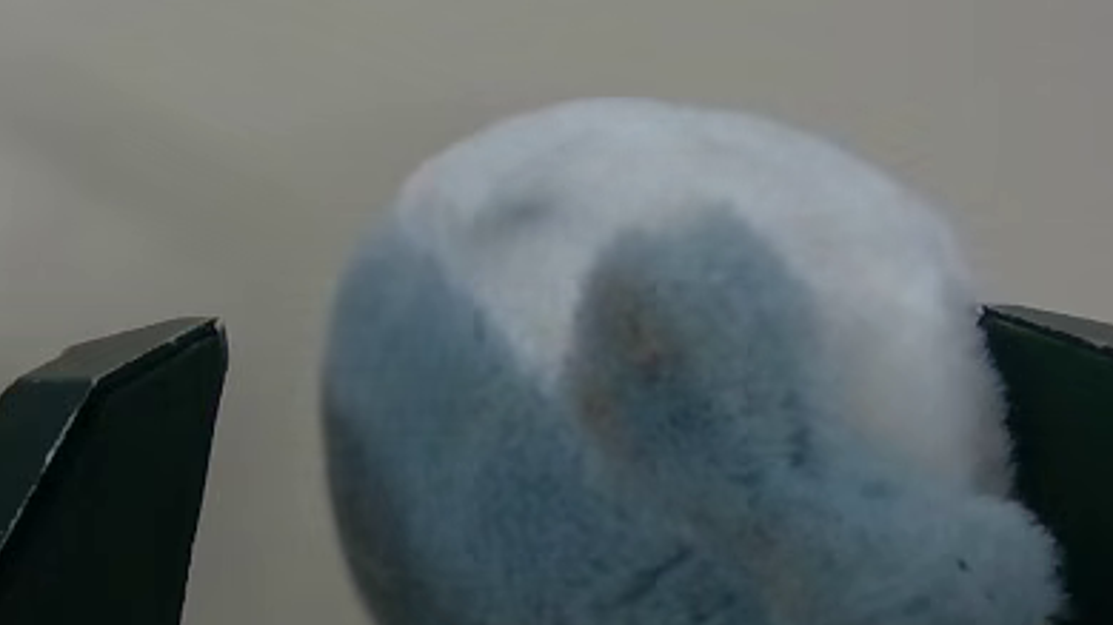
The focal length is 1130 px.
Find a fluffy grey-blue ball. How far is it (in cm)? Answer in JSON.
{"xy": [663, 435], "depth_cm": 7.4}
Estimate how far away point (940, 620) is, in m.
0.070
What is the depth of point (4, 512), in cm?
6.4
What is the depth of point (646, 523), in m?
0.075
